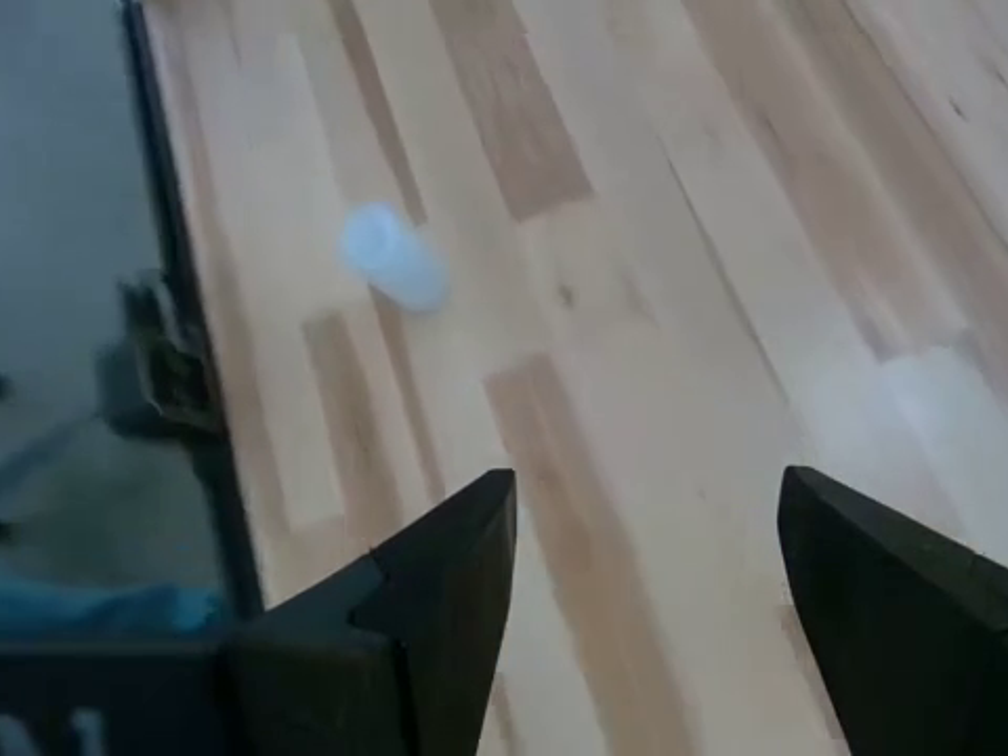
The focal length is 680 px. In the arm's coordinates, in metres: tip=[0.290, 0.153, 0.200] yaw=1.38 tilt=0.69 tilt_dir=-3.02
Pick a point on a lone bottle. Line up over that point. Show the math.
Lone bottle: pixel (391, 250)
Going straight down, the gripper lands at: (727, 557)
Offset right in the image ≈ -0.139 m
Offset up in the image ≈ 0.135 m
Image right, in the arm's axes = (cos(yaw), sin(yaw)) = (cos(1.38), sin(1.38)) = (0.190, 0.982)
Image up, in the arm's axes = (-sin(yaw), cos(yaw)) = (-0.982, 0.190)
Move = offset right × image right + offset up × image up = -0.139 × (0.190, 0.982) + 0.135 × (-0.982, 0.190) = (-0.159, -0.111) m
Goal = tip + move = (0.290, 0.153) + (-0.159, -0.111) = (0.131, 0.042) m
Distance to move = √((-0.159)² + (-0.111)²) = 0.194 m
Lined up before moving (within 0.02 m)? 0.194 ≥ 0.02, so no
